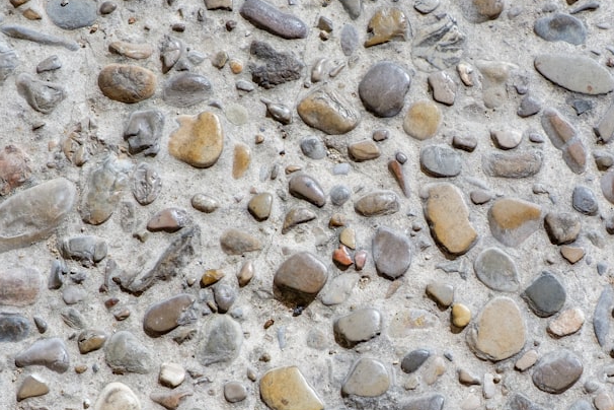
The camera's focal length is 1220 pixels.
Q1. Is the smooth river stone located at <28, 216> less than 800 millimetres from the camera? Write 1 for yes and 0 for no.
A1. 1

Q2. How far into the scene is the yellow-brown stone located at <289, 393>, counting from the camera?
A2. 487 millimetres

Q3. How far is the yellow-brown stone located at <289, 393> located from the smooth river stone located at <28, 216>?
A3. 125 millimetres

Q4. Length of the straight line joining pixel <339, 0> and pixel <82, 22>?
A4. 104 millimetres

